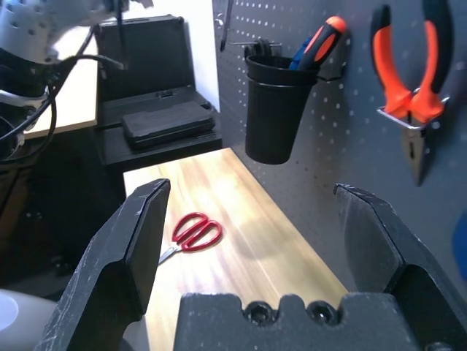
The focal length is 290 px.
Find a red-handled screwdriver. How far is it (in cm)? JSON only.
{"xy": [325, 40], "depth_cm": 29.9}
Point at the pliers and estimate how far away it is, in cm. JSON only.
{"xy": [416, 110], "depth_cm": 22.5}
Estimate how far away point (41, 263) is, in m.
1.248
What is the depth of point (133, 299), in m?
0.087
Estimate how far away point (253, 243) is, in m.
0.517
